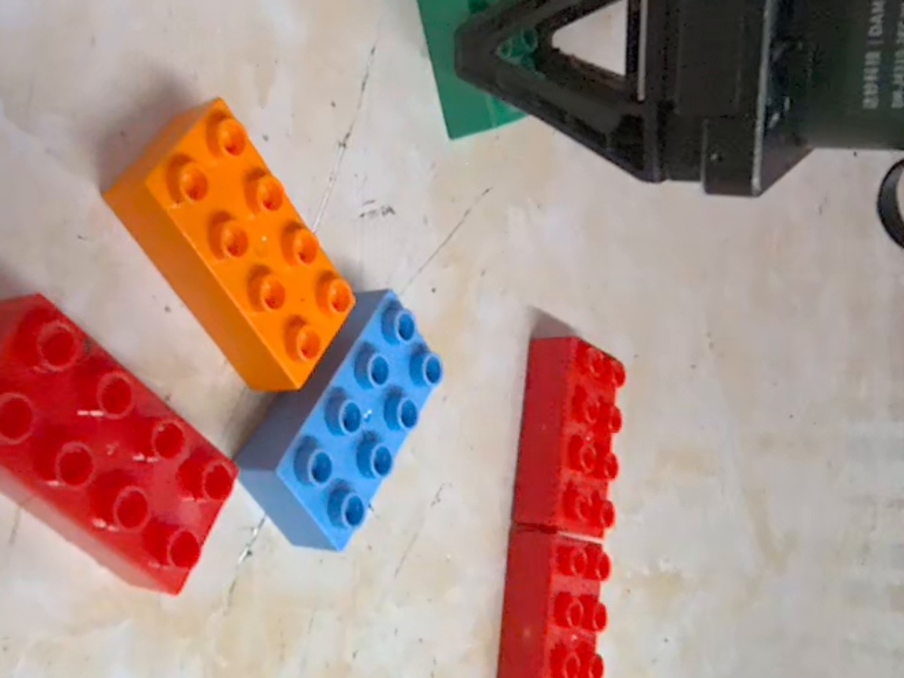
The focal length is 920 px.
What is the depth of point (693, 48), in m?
0.227
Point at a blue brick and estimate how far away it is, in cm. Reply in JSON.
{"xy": [322, 451], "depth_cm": 23.1}
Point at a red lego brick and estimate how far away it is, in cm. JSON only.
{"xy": [39, 410], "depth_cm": 18.4}
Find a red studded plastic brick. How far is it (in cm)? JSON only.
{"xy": [569, 462], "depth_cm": 31.6}
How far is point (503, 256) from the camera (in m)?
0.329
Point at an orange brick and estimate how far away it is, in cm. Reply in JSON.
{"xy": [203, 204], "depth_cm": 21.5}
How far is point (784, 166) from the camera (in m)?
0.237
